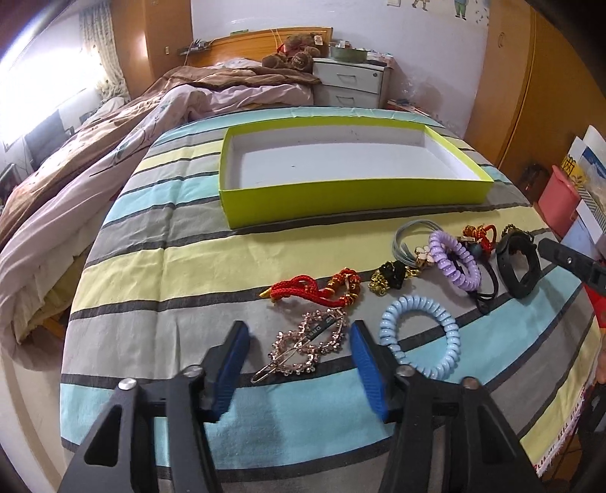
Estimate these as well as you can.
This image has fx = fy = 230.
Q1. Tell me the distance from the viewpoint to the spot at pixel (360, 361).
A1. 9.8 centimeters

Q2. Which is nearest the camera out of the spot at pixel (345, 100) and the spot at pixel (242, 138)?
A2. The spot at pixel (242, 138)

Q3. For the spot at pixel (196, 219) and the spot at pixel (252, 345), whose distance to the camera is larger?
A3. The spot at pixel (196, 219)

Q4. In the actual world, the spot at pixel (345, 100) is how far from the spot at pixel (360, 361)?
A4. 137.2 centimeters

Q5. How far off is the spot at pixel (417, 171) from whoever took this picture?
A5. 22.9 centimeters

Q6. Can you tell how far the spot at pixel (273, 273) is from the camera?
A6. 14.7 centimeters

